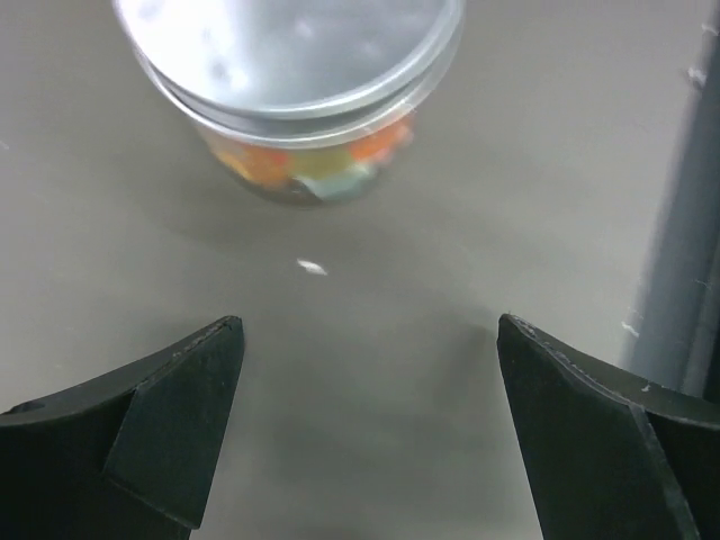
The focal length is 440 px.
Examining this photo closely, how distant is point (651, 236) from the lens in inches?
6.47

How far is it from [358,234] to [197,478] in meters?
0.091

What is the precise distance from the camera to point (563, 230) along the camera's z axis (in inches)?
6.41

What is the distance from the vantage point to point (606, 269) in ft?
0.530

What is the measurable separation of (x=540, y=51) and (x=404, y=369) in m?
0.135

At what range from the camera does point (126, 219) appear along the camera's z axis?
155 mm

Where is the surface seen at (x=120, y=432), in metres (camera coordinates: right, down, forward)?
(-0.044, 0.029, 0.078)

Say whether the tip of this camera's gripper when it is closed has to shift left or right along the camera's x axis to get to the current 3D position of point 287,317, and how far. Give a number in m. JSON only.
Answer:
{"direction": "left", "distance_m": 0.028}

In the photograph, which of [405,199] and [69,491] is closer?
[69,491]

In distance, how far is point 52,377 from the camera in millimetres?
146

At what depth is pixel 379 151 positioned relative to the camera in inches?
5.40

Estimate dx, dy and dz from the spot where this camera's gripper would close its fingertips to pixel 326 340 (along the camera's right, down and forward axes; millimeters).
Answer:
(-14, 5, 4)

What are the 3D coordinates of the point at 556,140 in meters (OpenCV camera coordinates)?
(0.073, -0.050, 0.168)

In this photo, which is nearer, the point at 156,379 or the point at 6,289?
the point at 156,379

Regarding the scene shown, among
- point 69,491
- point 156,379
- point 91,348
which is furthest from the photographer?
point 91,348

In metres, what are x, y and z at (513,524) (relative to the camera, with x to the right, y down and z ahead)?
(0.050, 0.086, 0.148)

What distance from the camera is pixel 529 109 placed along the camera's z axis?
0.553 ft

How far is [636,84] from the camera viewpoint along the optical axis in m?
0.173

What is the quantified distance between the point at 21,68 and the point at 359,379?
0.552 ft

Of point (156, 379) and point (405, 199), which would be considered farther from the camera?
point (405, 199)

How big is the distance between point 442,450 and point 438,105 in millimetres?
126

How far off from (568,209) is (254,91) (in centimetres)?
12.3

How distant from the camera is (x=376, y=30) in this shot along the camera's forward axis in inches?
3.77

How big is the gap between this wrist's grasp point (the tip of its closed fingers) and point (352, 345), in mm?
10

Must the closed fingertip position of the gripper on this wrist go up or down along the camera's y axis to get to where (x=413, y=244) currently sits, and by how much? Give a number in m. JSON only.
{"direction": "up", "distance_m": 0.029}

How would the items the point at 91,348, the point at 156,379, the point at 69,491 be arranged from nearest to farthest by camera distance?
1. the point at 69,491
2. the point at 156,379
3. the point at 91,348
